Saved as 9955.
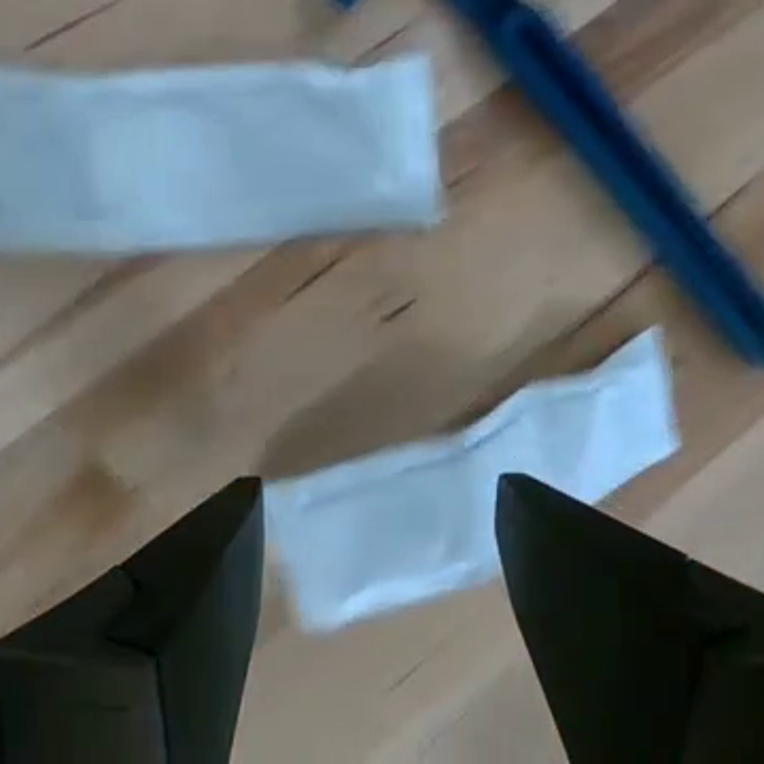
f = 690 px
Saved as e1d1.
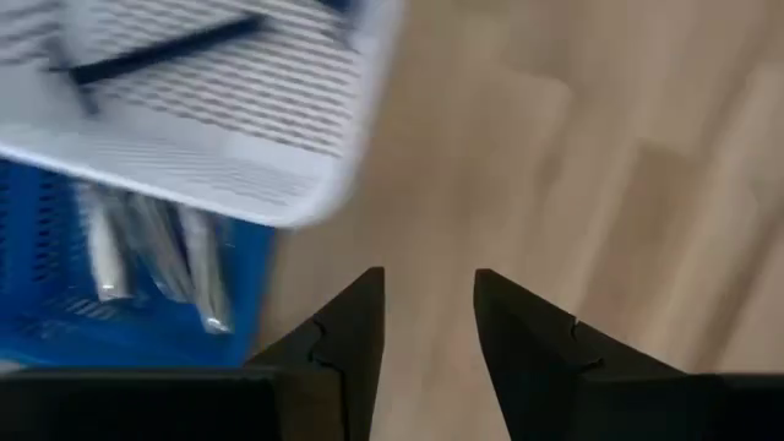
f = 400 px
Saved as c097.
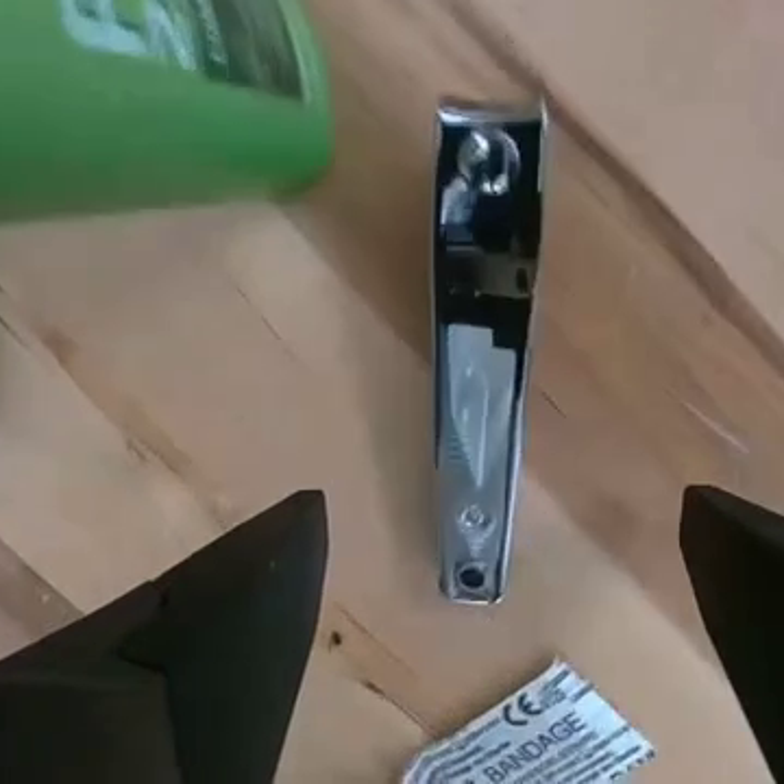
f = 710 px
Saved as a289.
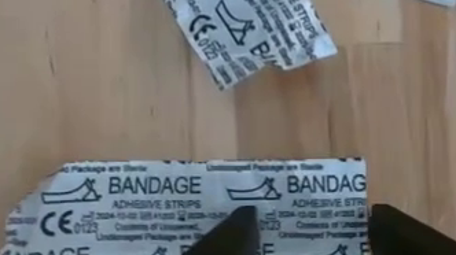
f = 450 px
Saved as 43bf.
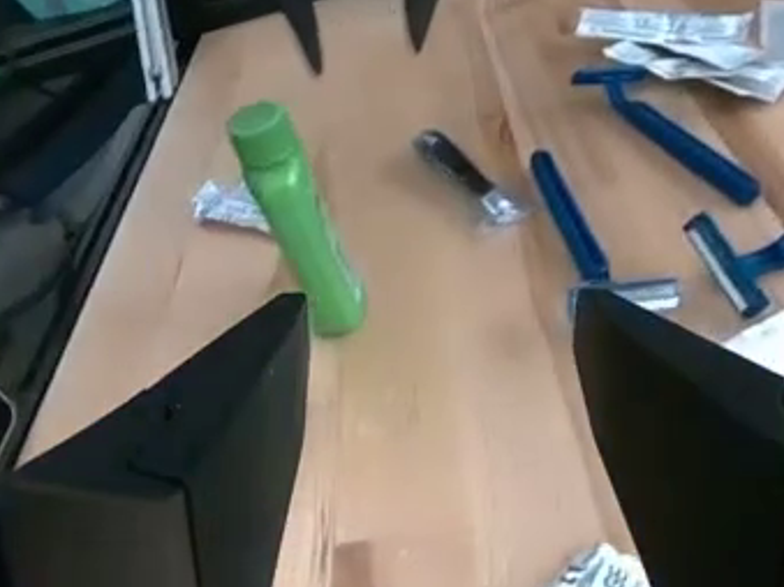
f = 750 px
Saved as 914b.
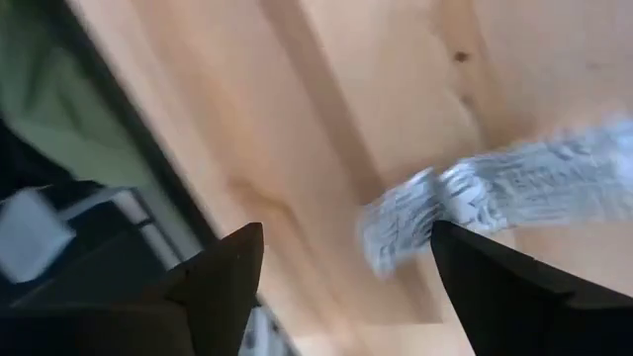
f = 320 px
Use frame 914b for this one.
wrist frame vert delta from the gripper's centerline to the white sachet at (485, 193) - 17mm up
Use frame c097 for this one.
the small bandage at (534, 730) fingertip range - 55mm
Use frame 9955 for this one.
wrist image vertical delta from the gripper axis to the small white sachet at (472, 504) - 8mm down
